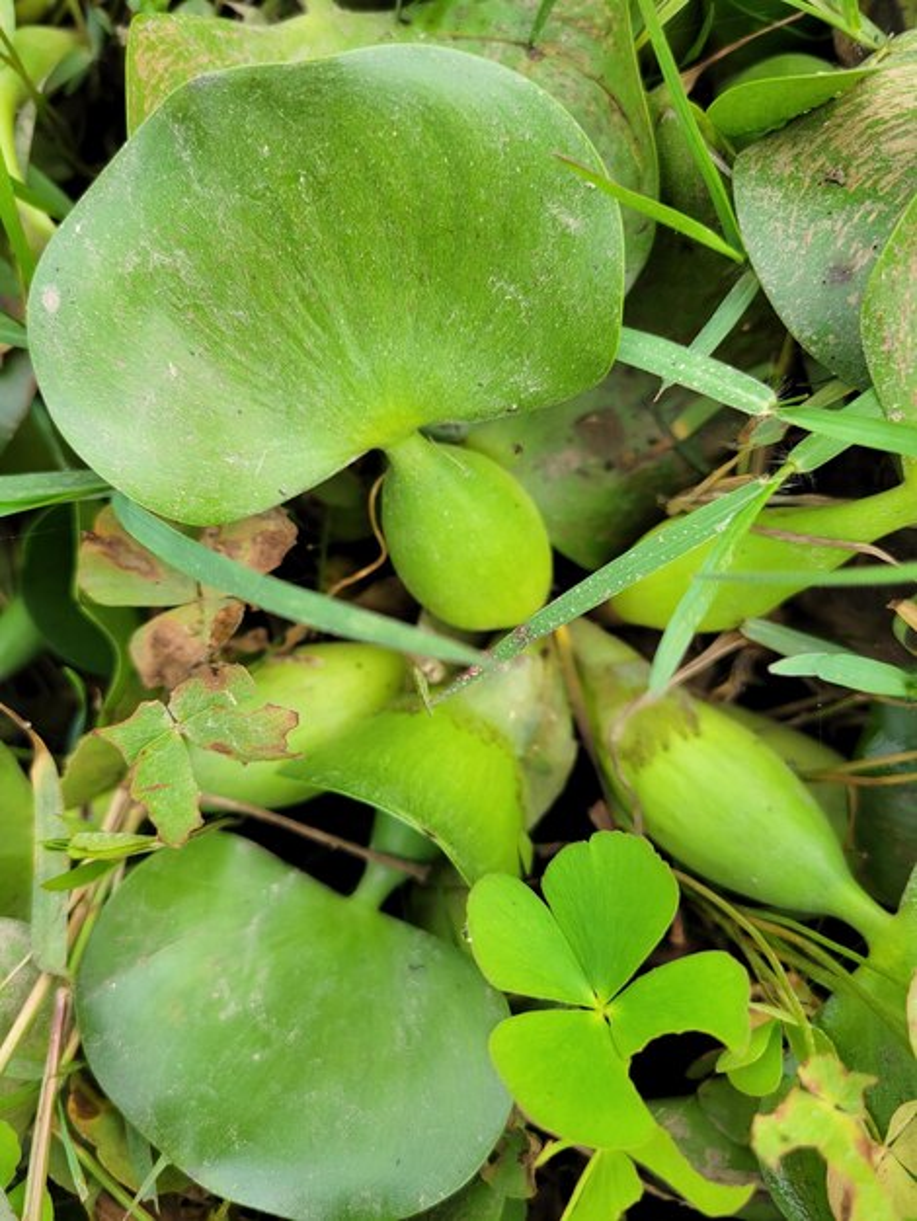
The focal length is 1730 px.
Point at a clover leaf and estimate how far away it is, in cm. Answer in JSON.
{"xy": [601, 1003], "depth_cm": 20.2}
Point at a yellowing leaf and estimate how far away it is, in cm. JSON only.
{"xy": [830, 1136], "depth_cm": 19.0}
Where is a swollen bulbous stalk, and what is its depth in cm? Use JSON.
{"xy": [717, 790], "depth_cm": 22.9}
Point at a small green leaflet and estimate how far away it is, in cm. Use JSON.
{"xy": [201, 728], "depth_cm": 21.6}
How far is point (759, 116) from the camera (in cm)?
21.9
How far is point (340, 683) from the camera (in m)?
0.244
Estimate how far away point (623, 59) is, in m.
0.225
